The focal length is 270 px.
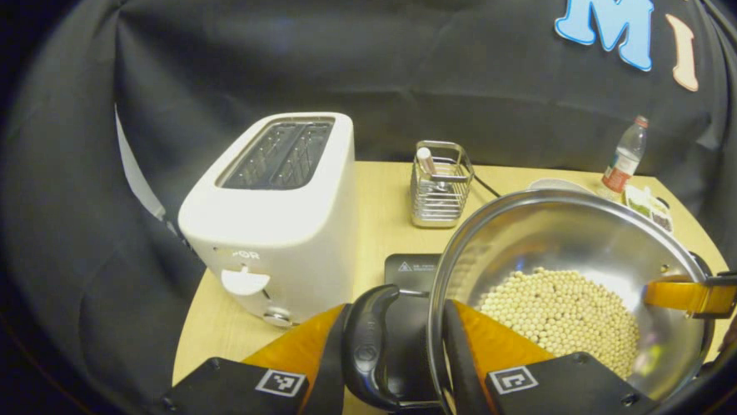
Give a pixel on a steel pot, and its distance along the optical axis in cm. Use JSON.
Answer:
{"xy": [568, 243], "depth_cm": 20.8}

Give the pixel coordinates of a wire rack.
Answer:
[440, 185]

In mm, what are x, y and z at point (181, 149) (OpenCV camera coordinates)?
(-454, -144, 512)

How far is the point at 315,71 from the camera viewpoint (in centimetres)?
41.8

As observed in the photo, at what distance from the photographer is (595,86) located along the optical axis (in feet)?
1.247

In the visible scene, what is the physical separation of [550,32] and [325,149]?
20.47 inches

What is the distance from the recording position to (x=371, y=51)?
0.390 meters

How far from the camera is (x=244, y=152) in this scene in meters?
0.239

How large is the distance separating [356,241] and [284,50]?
39.2cm

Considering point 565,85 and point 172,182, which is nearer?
point 565,85

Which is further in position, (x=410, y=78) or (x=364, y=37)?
(x=410, y=78)

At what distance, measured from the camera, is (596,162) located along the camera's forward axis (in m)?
0.523

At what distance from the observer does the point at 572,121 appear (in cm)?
45.4

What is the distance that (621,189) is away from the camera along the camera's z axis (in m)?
0.399

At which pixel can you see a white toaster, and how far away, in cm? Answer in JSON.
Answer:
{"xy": [276, 218], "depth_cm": 16.8}

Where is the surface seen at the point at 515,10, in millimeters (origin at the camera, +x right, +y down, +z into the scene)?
(263, -411, 301)

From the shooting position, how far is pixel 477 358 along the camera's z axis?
82 mm

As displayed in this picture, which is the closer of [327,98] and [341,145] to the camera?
[341,145]

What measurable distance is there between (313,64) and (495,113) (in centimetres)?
37.7

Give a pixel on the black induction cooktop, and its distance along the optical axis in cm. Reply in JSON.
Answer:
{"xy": [411, 272], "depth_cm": 27.1}

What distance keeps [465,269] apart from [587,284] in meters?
0.145
